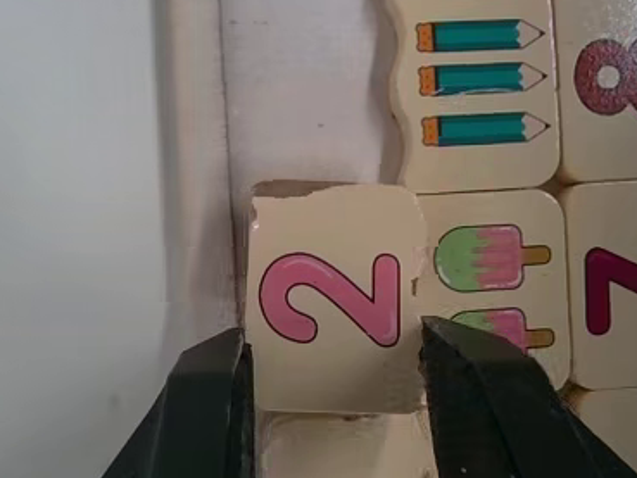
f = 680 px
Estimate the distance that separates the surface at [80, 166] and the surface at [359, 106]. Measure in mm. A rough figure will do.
Roughly 49 mm.

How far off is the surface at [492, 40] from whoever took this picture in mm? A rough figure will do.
Roughly 117 mm.

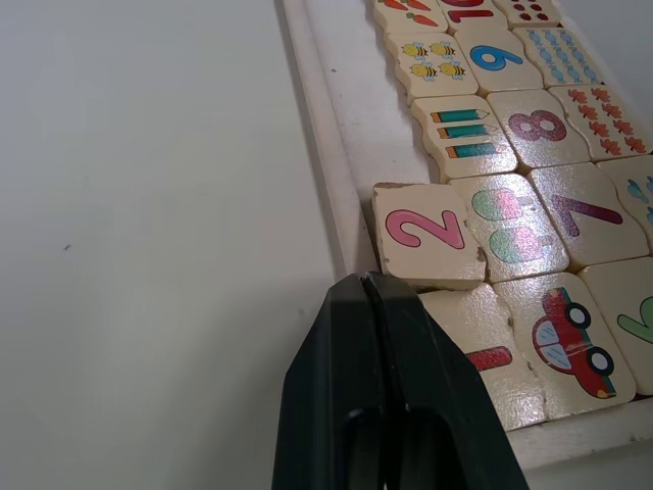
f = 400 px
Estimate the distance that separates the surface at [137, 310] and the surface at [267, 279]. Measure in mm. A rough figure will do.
Roughly 35 mm.

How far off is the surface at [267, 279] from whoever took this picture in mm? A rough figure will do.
Roughly 111 mm.

